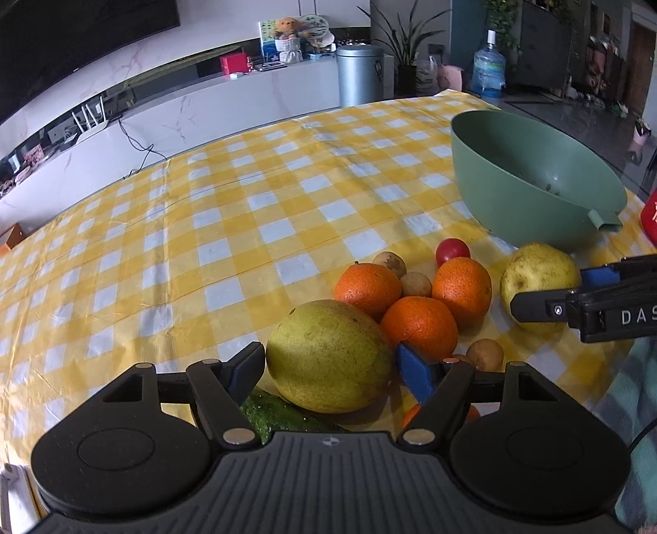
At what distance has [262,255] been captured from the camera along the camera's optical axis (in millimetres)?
261

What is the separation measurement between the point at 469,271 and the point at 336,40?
2005 mm

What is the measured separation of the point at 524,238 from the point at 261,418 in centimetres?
23.4

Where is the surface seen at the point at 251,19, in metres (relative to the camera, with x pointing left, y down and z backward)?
(0.449, -1.451, -1.249)

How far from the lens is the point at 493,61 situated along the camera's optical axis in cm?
167.4

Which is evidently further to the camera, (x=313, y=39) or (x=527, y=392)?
(x=313, y=39)

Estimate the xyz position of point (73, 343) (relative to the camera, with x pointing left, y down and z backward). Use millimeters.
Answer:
(239, 64, -205)

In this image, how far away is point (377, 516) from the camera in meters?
0.04

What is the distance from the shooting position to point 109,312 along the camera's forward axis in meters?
0.23

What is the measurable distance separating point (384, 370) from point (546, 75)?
3.49 metres

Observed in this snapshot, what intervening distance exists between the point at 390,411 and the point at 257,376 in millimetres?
85

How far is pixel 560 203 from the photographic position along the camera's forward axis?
6.55 inches

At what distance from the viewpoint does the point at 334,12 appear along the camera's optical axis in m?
1.39

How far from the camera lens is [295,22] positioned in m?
1.32

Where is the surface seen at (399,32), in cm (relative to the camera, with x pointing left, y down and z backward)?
(-47.1, -163.1, -155.1)

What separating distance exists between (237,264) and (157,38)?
1.74 meters

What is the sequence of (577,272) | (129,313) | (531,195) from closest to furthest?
(577,272) < (531,195) < (129,313)

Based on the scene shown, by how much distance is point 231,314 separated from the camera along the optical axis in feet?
0.73

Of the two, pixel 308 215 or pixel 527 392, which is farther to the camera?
pixel 308 215

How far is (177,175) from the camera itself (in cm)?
38.1

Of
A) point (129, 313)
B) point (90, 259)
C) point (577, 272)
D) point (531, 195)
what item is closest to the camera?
point (577, 272)

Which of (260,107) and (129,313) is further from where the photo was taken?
(260,107)

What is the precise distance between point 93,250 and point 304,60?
1.68 m
